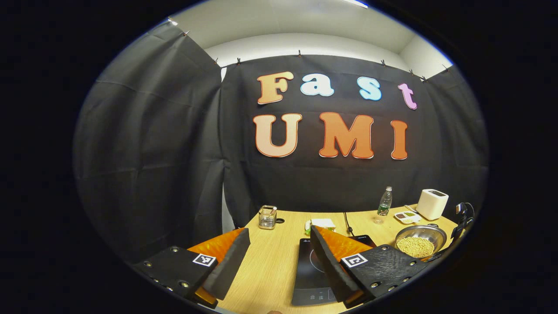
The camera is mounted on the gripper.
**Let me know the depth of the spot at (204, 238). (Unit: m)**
0.761 metres

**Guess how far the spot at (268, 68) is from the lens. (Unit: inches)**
40.1 inches

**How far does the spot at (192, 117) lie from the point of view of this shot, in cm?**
76.9 centimetres

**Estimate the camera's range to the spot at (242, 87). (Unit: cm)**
106.9 centimetres

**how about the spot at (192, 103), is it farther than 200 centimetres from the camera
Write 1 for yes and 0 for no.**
0

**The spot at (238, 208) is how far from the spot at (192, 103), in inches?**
38.2 inches

